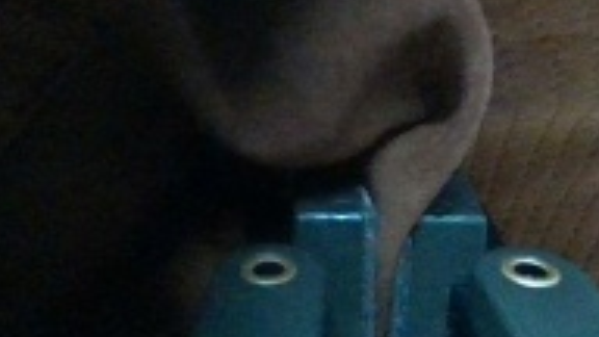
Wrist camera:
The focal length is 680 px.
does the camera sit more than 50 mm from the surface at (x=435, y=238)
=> Yes.
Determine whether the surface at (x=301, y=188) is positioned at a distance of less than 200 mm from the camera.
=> Yes.
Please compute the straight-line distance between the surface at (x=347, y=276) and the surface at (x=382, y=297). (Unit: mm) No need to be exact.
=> Approx. 7 mm.
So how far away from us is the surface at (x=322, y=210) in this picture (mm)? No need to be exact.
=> Approx. 87 mm.
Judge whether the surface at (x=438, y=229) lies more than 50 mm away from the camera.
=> Yes.
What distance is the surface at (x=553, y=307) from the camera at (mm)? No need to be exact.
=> Approx. 74 mm.
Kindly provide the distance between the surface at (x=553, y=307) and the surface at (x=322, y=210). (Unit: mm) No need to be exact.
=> Approx. 29 mm.
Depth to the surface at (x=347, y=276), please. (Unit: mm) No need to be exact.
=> Approx. 90 mm.
